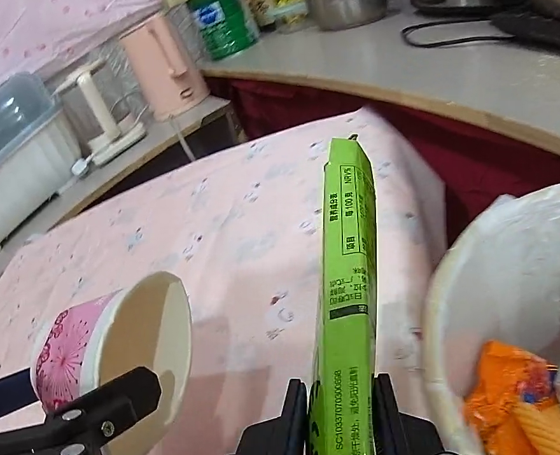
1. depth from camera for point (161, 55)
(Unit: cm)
79.9 cm
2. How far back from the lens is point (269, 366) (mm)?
232 mm
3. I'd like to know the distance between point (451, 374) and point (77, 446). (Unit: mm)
180 mm
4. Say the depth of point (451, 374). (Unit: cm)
18.4 cm
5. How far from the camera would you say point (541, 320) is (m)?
0.288 m
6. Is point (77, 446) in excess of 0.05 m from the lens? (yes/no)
yes
